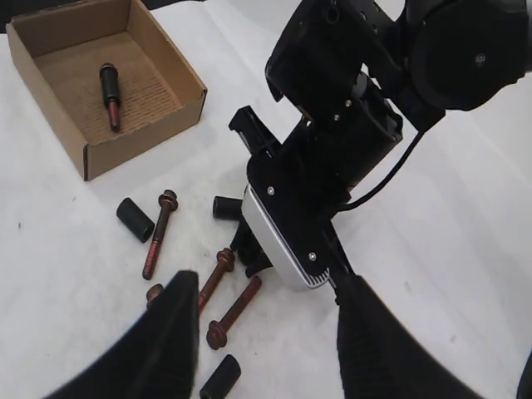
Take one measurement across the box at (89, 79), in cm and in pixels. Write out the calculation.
Physical size ≈ 13.3 cm
Edge pixels: (41, 109), (166, 34)
Apparent size = √((166 − 41)² + (109 − 34)²) = 146 px
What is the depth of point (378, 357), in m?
0.086
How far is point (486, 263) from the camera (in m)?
0.434
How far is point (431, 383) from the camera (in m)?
0.075
